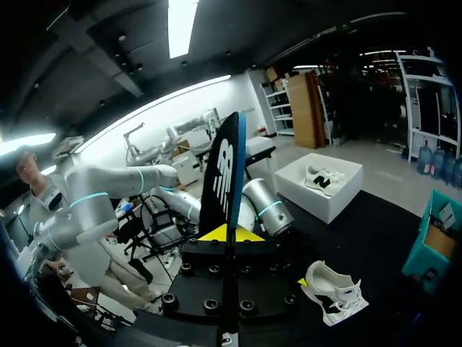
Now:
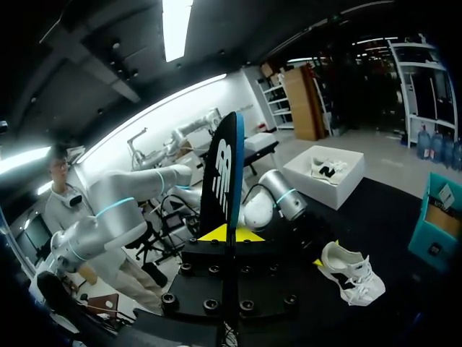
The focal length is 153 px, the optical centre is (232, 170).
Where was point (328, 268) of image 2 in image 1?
[313, 289]
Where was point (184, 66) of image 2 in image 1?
[189, 64]
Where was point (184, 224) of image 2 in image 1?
[173, 223]
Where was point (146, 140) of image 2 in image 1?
[142, 135]
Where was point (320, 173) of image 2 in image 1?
[315, 182]
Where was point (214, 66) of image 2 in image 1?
[219, 67]
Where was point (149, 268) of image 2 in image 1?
[136, 264]
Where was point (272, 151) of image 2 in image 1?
[268, 156]
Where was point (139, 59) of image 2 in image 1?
[144, 54]
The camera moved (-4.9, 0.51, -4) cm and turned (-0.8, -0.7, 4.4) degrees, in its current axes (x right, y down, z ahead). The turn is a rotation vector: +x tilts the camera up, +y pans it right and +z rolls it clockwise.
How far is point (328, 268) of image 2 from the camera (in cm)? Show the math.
Match in image 1: (313, 289)
Lens distortion: too large to triangulate
Estimated depth ≈ 32.3 cm
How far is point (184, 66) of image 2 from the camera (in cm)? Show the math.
Match in image 1: (189, 64)
Lens distortion: too large to triangulate
Estimated depth ≈ 393.4 cm
